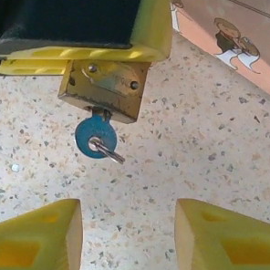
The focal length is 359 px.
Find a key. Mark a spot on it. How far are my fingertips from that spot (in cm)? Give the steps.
Where the fingertips would meet: pixel (128, 217), depth ≈ 9.3 cm
Key: pixel (96, 134), depth ≈ 12.9 cm
Ahead = object depth - fingertip depth = 12.9 - 9.3 = 3.6 cm
Right of the fingertips ≈ -1.1 cm
Down from the fingertips ≈ -1.7 cm
Total distance = sqrt(ahead^2 + right^2 + down^2) = sqrt(3.6^2 + (-1.1)^2 + (-1.7)^2) = 4.1 cm
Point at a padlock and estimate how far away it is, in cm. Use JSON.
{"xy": [104, 88], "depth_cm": 12.4}
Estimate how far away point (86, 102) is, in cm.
12.2
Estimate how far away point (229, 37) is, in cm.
16.5
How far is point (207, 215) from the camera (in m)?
0.08
